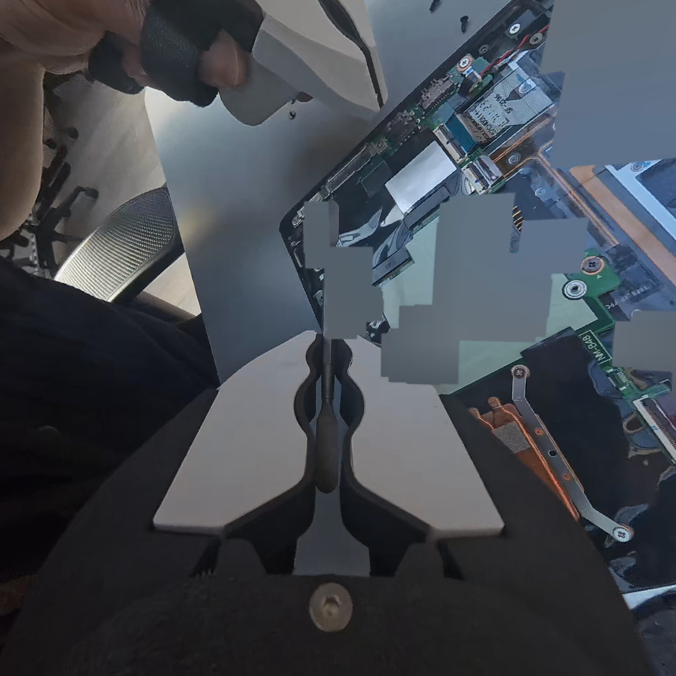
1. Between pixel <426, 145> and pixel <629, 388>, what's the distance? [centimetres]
~13.0 centimetres
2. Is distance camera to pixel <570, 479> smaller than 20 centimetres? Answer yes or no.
Yes
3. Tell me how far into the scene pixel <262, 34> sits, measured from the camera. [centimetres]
~12.9 centimetres
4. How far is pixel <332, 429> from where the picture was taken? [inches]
~4.4 inches
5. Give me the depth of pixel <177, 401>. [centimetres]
~24.2 centimetres
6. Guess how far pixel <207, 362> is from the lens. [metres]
~0.276 metres
